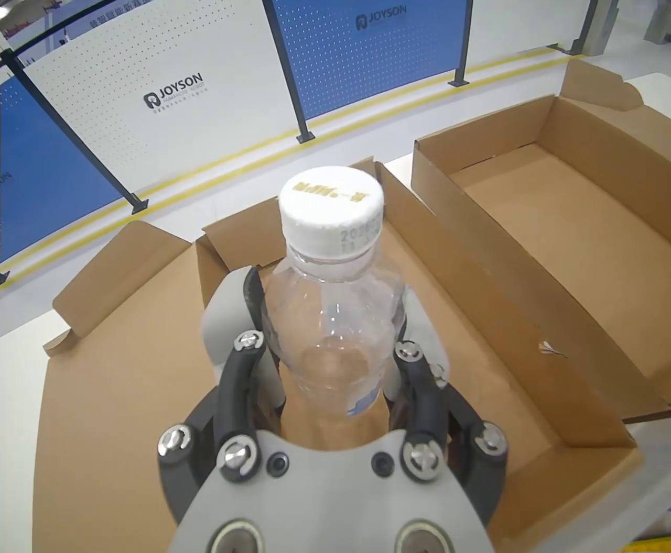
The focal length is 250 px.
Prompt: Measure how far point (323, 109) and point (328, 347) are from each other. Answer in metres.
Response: 2.431 m

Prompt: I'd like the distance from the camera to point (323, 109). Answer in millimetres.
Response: 2020 mm

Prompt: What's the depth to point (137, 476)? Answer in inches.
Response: 7.1 in

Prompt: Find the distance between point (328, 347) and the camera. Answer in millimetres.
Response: 96 mm

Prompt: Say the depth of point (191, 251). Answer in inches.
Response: 10.3 in

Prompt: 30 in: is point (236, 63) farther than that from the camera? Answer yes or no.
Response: yes

